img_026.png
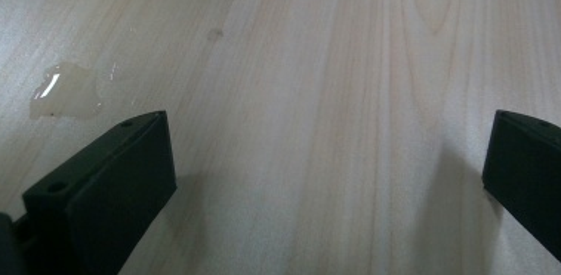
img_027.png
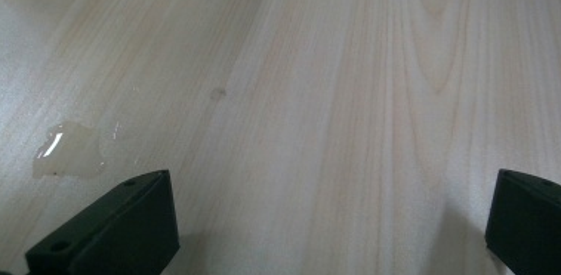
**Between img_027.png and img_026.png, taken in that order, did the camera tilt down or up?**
down

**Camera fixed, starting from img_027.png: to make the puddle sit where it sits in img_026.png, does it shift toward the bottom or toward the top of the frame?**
toward the top

